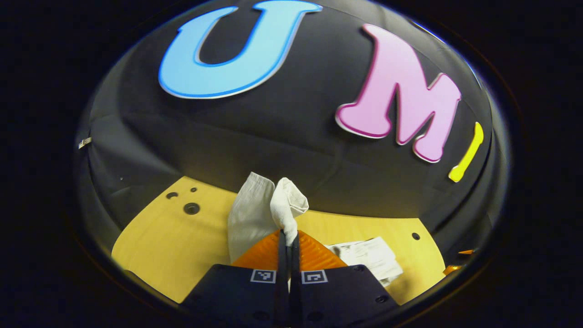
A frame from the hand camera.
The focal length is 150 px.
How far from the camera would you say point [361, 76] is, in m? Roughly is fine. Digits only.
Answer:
0.18
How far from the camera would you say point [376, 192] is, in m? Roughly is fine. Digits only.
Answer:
0.35
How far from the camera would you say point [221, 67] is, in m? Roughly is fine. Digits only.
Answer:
0.18
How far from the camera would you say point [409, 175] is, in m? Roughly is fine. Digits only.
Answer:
0.30
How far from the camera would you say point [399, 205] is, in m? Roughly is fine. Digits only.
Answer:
0.39
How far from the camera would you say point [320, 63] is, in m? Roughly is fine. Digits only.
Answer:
0.18
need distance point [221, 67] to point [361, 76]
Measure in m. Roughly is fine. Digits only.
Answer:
0.24
